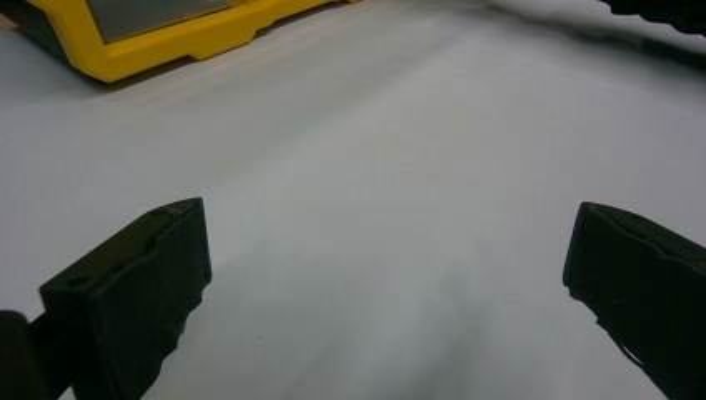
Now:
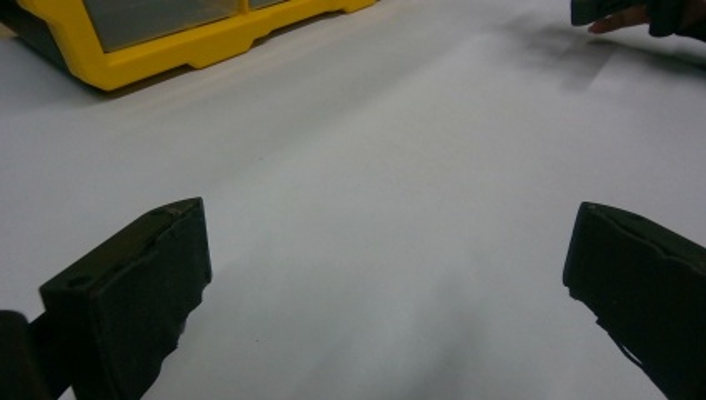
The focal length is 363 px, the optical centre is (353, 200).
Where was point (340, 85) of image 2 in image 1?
[344, 77]
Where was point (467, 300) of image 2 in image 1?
[471, 297]
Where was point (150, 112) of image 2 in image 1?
[151, 104]
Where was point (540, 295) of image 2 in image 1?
[546, 292]
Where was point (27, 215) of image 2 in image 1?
[27, 209]
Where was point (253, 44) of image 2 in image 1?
[256, 35]
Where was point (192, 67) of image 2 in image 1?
[193, 58]
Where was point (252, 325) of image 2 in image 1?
[253, 322]
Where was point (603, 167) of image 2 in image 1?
[612, 161]
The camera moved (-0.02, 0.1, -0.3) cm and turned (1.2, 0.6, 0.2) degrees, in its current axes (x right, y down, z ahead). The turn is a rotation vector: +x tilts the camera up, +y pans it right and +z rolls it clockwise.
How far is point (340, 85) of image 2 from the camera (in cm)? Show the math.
Same point in image 1: (344, 77)
Lens distortion: small
With the camera's turn undone = (344, 77) rotated by (-1.2, -0.6, -0.2) degrees = (340, 85)
Disparity in x = 340 - 340 = 0 px, too small to triangulate
Depth ~ 28.1 cm
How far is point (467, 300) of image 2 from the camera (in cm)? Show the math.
Same point in image 1: (471, 297)
Lens distortion: small
With the camera's turn undone = (471, 297) rotated by (-1.2, -0.6, -0.2) degrees = (468, 304)
Disparity in y = 304 - 300 = 4 px, too small to triangulate
Depth ~ 16.0 cm
